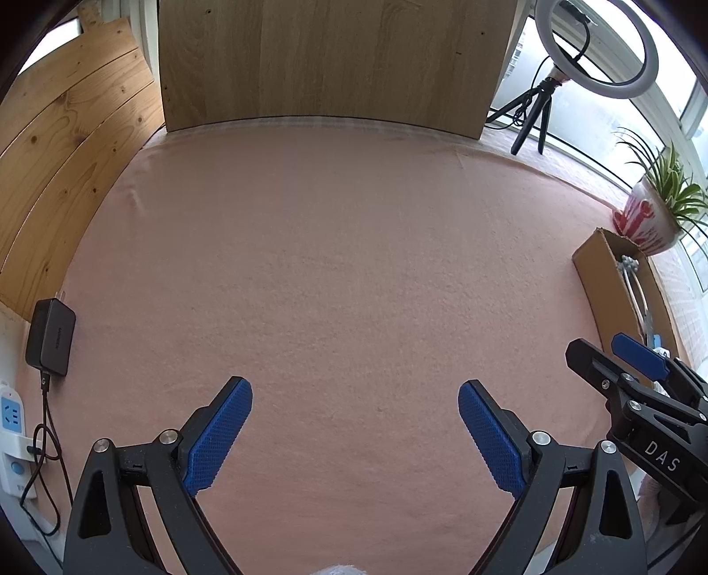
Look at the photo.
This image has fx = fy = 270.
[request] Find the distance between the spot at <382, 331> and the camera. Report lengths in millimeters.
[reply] Roughly 202 mm
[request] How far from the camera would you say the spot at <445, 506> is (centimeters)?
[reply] Roughly 14.5 cm
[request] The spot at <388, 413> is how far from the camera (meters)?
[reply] Roughly 0.174 m
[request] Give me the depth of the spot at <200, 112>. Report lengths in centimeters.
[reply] Roughly 30.3 cm
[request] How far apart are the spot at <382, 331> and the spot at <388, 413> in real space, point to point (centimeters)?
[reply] Roughly 6.1 cm
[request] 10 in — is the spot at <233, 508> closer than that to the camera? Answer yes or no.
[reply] Yes
